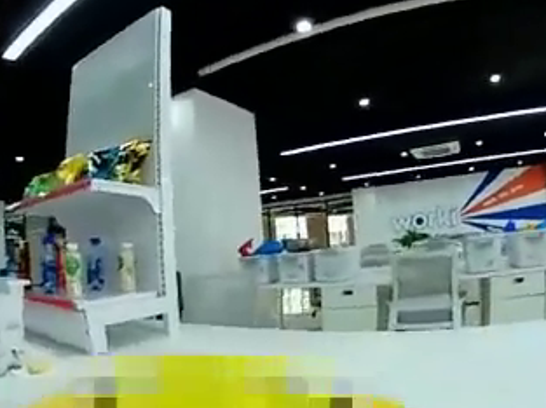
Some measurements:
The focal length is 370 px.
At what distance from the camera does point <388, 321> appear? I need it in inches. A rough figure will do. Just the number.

90

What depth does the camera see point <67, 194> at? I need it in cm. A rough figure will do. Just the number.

107

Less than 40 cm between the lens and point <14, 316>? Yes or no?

no

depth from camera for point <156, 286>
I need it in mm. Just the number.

1228

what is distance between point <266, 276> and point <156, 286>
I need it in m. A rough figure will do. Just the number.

1.59

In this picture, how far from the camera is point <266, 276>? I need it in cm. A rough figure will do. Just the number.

276

